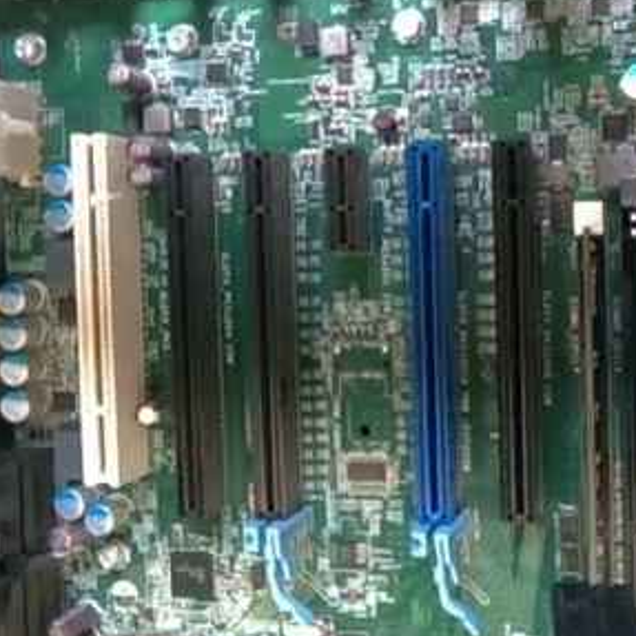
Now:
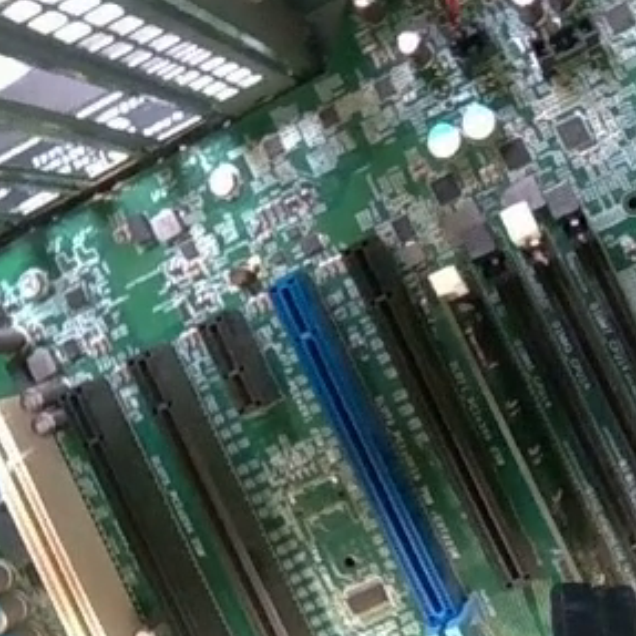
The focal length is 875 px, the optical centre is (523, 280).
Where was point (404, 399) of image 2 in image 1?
[487, 305]
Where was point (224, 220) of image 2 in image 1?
[391, 61]
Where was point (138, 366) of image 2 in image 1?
[253, 162]
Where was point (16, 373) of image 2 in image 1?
[129, 116]
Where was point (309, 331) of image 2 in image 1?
[430, 201]
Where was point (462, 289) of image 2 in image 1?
[598, 228]
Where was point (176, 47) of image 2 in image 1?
out of view
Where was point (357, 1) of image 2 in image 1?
out of view
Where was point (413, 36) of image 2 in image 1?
out of view
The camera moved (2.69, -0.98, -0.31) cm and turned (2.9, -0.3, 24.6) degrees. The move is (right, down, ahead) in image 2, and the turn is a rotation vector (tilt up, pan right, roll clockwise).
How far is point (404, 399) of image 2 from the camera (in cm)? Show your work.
Match in image 1: (487, 305)
Lens distortion: small
With the camera's turn undone = (487, 305) rotated by (-2.9, 0.3, -24.6) degrees = (514, 360)
Parallax in x = 514 − 404 = 110 px
Pixels from centre = 514 − 523 = -9 px
Depth = (focal length × move right − pixels from centre × move ahead) / parallax = (875 × 2.69 − (-9) × (-0.31)) / 110 = (2353.75 − 2.79) / 110 = 2350.96 / 110 = 21.4 cm
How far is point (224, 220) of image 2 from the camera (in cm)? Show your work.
Match in image 1: (391, 61)
Lens distortion: small
With the camera's turn undone = (391, 61) rotated by (-2.9, 0.3, -24.6) degrees = (328, 179)
Parallax in x = 328 − 224 = 104 px
Pixels from centre = 328 − 523 = -195 px
Depth = (focal length × move right − pixels from centre × move ahead) / parallax = (875 × 2.69 − (-195) × (-0.31)) / 104 = (2353.75 − 60.45) / 104 = 2293.3 / 104 = 22.1 cm
